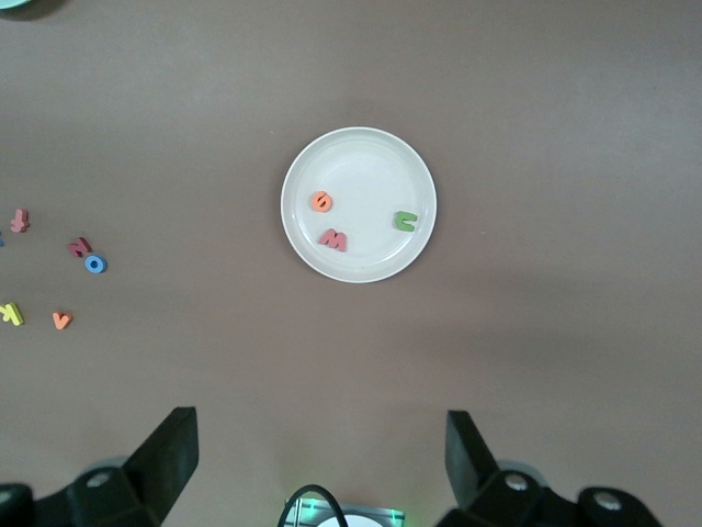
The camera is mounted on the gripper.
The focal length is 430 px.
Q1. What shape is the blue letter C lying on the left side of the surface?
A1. The blue piece on the left is a closed ring like an O, not a C.

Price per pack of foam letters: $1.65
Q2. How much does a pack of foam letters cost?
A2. A pack of foam letters costs $1.65.

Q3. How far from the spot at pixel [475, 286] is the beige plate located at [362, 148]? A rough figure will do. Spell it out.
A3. twenty-four centimetres

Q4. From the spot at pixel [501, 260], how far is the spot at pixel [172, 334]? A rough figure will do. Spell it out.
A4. forty-eight centimetres

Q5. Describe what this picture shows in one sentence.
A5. A pale round plate holding a few colorful letter pieces sits on a plain grey-brown surface, with more letters scattered to the left and dark gripper parts along the bottom edge.

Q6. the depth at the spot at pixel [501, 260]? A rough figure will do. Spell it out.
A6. fifty-eight centimetres

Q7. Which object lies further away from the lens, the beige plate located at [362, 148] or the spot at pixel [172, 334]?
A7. the spot at pixel [172, 334]

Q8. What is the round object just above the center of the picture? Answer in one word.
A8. Plate

